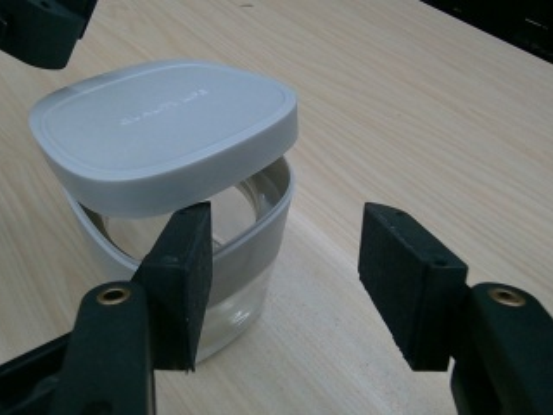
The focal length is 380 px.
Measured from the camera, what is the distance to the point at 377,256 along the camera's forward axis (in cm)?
9.3

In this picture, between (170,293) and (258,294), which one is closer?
(170,293)

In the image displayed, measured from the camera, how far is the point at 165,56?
357 mm

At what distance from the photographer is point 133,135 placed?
4.00 inches

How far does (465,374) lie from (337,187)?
0.214 meters

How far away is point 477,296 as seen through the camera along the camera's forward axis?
0.225 feet

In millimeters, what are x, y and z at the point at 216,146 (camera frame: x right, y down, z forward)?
(-15, -16, 95)

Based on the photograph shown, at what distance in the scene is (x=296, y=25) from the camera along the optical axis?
1.394 ft

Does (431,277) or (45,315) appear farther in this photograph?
(45,315)

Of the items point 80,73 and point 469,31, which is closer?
point 80,73

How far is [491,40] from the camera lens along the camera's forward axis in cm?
46.3

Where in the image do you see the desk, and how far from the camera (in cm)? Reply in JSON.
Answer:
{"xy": [450, 111], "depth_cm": 36.0}

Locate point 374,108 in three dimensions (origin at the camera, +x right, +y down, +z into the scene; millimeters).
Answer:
(88, -90, 347)

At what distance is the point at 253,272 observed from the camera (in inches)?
5.65

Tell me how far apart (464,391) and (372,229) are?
4.0 cm

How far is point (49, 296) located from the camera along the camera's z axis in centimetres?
19.9

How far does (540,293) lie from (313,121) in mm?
201

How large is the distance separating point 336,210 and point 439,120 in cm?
15.7
